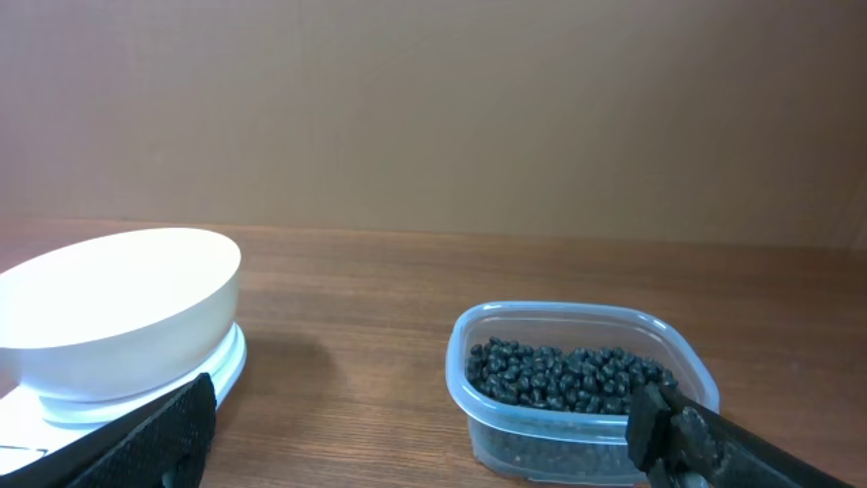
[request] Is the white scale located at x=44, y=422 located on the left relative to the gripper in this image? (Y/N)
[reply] Y
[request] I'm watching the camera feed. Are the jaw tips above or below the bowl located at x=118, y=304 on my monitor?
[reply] below
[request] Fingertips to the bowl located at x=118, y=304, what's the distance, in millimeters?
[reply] 387
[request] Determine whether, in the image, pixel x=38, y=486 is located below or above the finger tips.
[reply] below
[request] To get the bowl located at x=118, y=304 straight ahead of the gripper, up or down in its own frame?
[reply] down
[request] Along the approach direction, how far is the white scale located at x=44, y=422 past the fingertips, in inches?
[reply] 5.7
